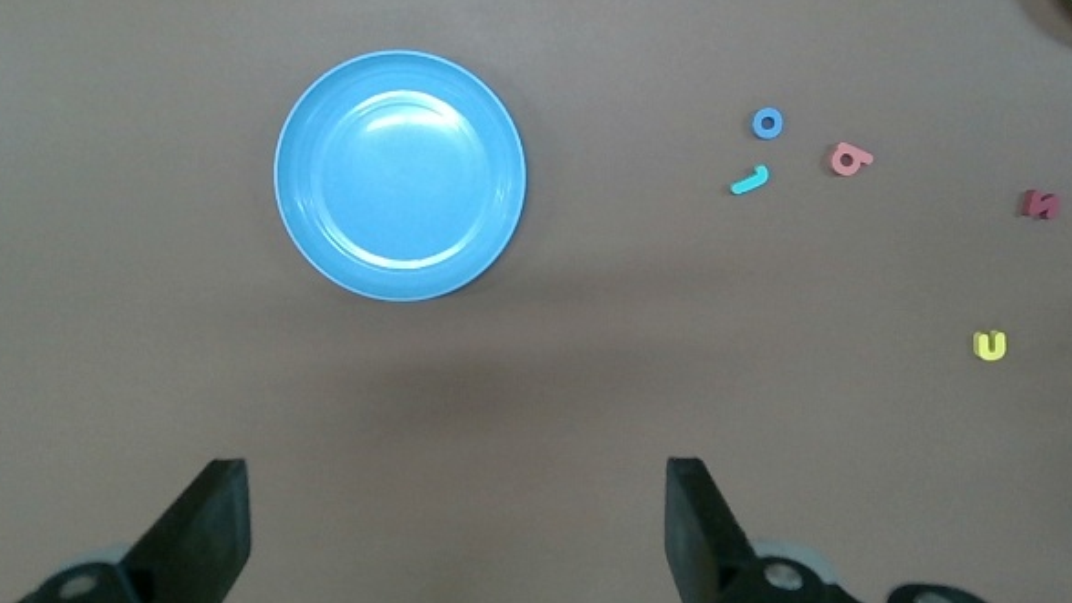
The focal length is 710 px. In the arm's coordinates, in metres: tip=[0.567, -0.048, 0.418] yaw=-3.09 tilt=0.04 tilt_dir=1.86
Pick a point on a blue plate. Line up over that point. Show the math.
Blue plate: at (400, 176)
Spot straight below the gripper: (486, 216)
Gap right in the image ≈ -0.069 m
Gap up in the image ≈ 0.034 m
Image right, in the arm's axes = (cos(yaw), sin(yaw)) = (cos(-3.09), sin(-3.09)) = (-0.999, -0.052)
Image up, in the arm's axes = (-sin(yaw), cos(yaw)) = (0.052, -0.999)
Move = gap right * image right + gap up * image up = -0.069 * (-0.999, -0.052) + 0.034 * (0.052, -0.999) = (0.071, -0.030) m
Target = tip + move = (0.567, -0.048) + (0.071, -0.030) = (0.638, -0.078) m
Length of the move = sqrt(0.071^2 + (-0.030)^2) = 0.077 m
Lined up already (within 0.02 m)? 0.077 >= 0.02, so no
